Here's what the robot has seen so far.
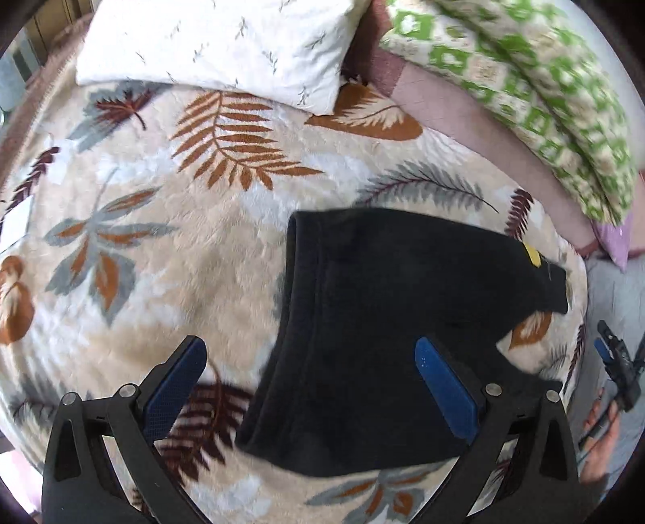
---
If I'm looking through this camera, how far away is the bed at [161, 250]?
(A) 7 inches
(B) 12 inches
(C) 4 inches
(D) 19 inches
(A) 7 inches
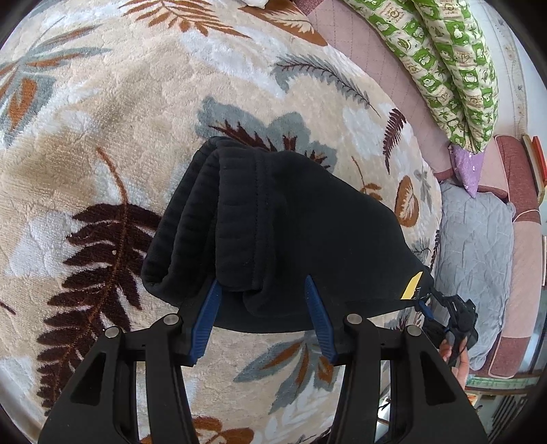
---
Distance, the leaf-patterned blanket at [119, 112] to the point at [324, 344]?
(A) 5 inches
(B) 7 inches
(B) 7 inches
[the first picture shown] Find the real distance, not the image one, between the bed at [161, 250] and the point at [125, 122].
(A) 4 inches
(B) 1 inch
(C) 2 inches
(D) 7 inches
(D) 7 inches
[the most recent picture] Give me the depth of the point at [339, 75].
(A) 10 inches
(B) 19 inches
(A) 10 inches
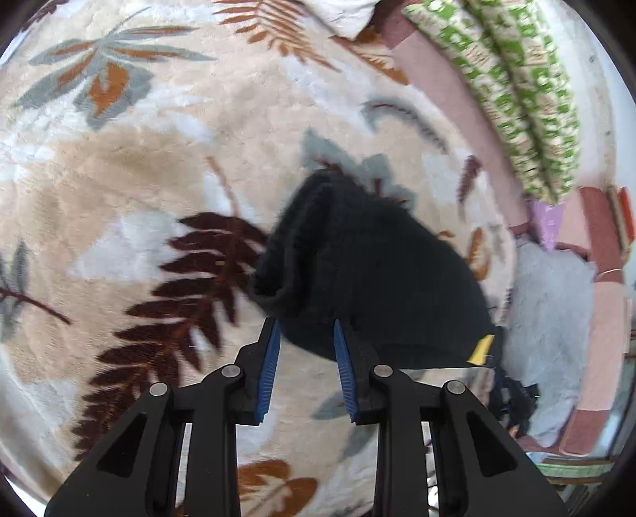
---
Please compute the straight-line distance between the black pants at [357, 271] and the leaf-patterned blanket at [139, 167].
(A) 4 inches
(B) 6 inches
(B) 6 inches
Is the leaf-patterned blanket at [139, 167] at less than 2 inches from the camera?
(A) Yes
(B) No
(B) No
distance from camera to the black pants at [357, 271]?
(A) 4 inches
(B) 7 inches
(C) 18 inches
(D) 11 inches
(B) 7 inches
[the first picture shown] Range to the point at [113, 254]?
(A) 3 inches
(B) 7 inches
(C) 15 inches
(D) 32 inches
(B) 7 inches
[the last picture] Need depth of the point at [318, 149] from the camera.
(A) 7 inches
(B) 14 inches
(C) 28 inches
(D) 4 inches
(A) 7 inches
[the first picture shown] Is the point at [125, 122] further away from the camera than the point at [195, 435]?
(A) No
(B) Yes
(B) Yes
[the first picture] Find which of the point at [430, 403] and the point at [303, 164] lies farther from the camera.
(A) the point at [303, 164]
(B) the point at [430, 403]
(A) the point at [303, 164]
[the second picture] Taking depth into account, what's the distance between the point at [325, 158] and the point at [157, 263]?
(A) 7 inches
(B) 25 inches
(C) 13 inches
(A) 7 inches
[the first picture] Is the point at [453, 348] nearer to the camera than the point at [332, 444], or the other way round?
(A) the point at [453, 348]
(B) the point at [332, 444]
(B) the point at [332, 444]
